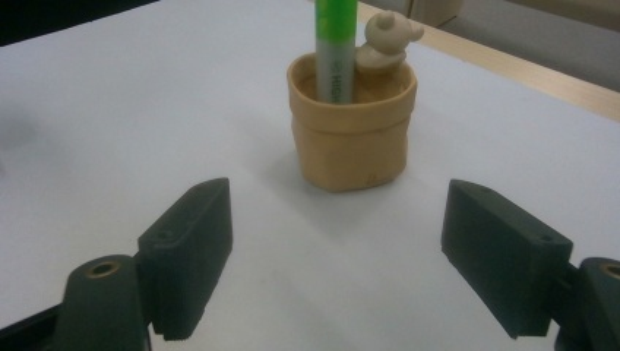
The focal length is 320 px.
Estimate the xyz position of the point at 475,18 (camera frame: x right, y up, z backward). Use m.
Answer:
(1.067, 1.009, -2.008)

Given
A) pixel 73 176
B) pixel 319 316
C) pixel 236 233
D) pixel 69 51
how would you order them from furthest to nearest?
pixel 69 51
pixel 73 176
pixel 236 233
pixel 319 316

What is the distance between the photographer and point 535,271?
0.07 metres

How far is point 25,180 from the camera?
0.781 feet

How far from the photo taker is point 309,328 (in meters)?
0.17

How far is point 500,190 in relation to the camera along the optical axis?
9.18 inches

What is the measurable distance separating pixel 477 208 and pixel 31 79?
41.8cm

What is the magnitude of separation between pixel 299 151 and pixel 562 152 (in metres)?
0.22

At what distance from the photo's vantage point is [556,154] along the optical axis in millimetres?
258

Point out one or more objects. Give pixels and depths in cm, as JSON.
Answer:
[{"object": "green highlighter", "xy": [337, 50], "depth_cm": 18.8}, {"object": "small tan pen cup", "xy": [353, 132], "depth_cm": 18.1}]

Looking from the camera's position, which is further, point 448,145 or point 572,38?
point 572,38

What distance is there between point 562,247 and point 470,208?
0.02 meters

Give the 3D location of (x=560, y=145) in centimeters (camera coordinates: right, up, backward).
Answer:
(21.2, 2.6, -26.5)

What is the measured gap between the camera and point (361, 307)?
179 mm

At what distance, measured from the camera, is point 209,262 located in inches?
3.17

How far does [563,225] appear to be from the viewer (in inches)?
8.42

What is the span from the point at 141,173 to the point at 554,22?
259.0 centimetres

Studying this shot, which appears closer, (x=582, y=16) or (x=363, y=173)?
(x=363, y=173)
